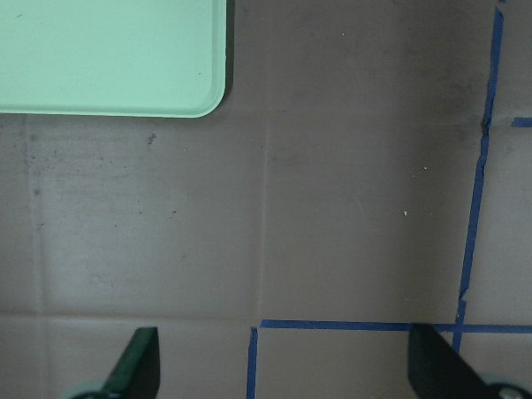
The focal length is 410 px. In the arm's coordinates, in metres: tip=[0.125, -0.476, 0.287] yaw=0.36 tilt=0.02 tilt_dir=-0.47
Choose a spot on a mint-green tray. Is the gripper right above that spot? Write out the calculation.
Mint-green tray: at (91, 45)
Spot straight below the gripper: (261, 210)
Gap right in the picture ≈ -0.167 m
Gap up in the picture ≈ 0.174 m
Picture right, in the arm's axes = (cos(yaw), sin(yaw)) = (cos(0.36), sin(0.36)) = (0.936, 0.352)
Picture up, in the arm's axes = (-sin(yaw), cos(yaw)) = (-0.352, 0.936)
Move = gap right × picture right + gap up × picture up = -0.167 × (0.936, 0.352) + 0.174 × (-0.352, 0.936) = (-0.218, 0.104) m
New position = tip + move = (0.125, -0.476) + (-0.218, 0.104) = (-0.093, -0.372) m
Length of the move = √((-0.218)² + 0.104²) = 0.242 m
Lined up (within 0.02 m)? 0.242 ≥ 0.02, so no
